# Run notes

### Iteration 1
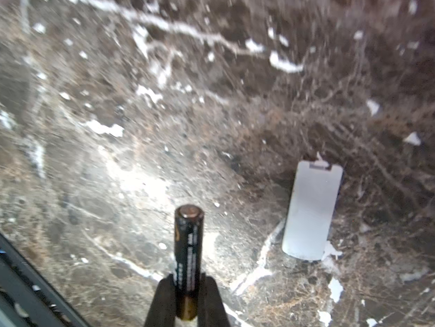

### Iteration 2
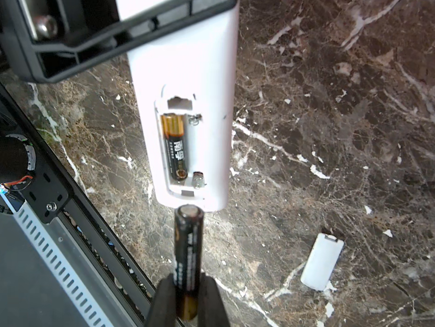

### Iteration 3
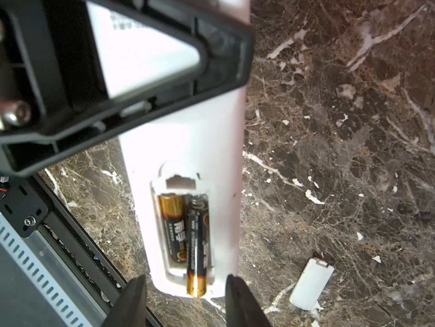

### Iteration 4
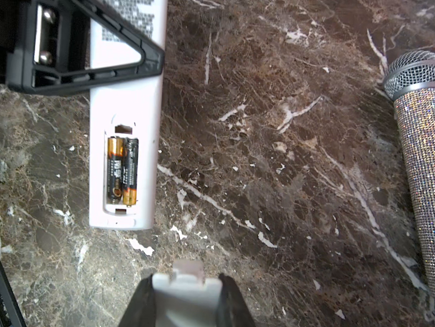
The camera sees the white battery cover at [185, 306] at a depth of 8.4 cm.
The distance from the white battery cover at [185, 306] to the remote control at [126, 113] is 11.6 cm.
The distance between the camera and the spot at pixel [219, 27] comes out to 34.9 cm.
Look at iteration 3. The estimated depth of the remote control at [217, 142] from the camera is 8.4 cm.
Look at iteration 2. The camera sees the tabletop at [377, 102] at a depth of 25.9 cm.
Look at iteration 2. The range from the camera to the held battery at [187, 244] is 7.9 cm.
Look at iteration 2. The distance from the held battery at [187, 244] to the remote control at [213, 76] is 6.4 cm.
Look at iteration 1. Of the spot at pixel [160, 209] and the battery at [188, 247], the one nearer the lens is the battery at [188, 247].
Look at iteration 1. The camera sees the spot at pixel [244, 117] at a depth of 16.4 cm.
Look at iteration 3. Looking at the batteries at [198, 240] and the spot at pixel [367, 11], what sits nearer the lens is the batteries at [198, 240].
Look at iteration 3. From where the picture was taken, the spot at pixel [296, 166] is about 26.0 cm away.
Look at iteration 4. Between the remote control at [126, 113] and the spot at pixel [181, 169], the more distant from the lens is the spot at pixel [181, 169].
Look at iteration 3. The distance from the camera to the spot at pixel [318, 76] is 24.2 cm.
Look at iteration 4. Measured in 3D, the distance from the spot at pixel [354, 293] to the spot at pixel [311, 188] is 9.8 cm.
